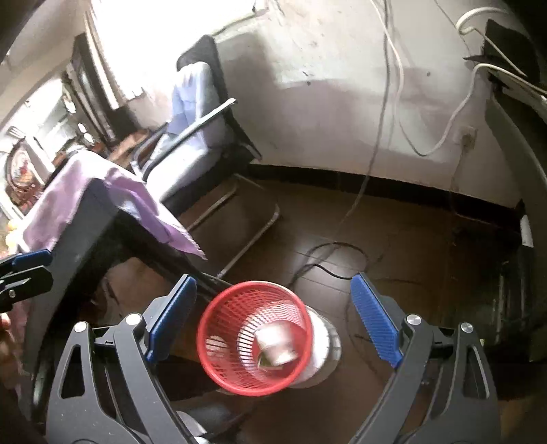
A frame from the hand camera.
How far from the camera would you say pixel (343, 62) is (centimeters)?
Approximately 54.1 cm.
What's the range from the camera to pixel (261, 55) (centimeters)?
66.1 cm from the camera.
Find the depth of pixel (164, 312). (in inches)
2.9 in.
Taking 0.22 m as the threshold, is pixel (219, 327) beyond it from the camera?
Yep
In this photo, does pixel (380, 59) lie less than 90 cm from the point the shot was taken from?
Yep
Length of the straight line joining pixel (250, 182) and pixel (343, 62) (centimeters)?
The distance is about 62.9 cm.
